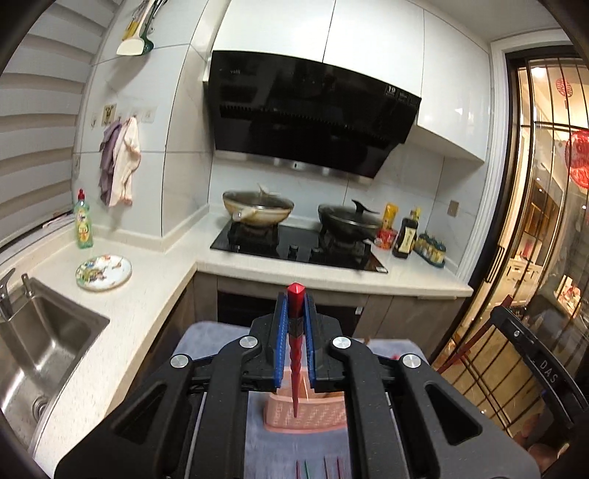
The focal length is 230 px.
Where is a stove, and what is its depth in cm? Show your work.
Position in the image: (281, 241)
Edges: (220, 232), (371, 253)
Apparent size = √((371 − 220)² + (253 − 232)²) = 152 px
Real size ≈ 71.5 cm
Depth = focal length × real size / apparent size = 230 × 71.5 / 152 = 108.2 cm
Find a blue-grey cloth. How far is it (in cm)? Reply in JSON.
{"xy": [201, 340], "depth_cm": 50.4}
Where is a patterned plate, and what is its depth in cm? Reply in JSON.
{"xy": [107, 272], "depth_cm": 50.6}
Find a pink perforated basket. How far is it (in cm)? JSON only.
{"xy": [322, 413], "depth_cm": 29.1}
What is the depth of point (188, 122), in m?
0.722
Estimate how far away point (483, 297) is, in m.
0.877
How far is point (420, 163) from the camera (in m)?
1.252
